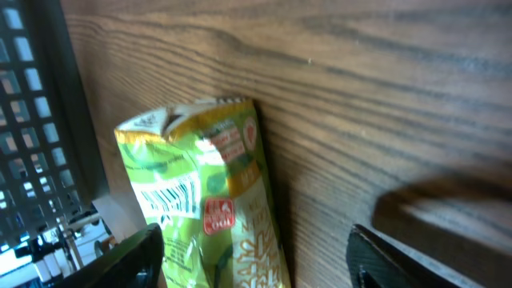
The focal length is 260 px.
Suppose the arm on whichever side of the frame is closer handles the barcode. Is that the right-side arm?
no
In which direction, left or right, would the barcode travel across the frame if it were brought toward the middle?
right
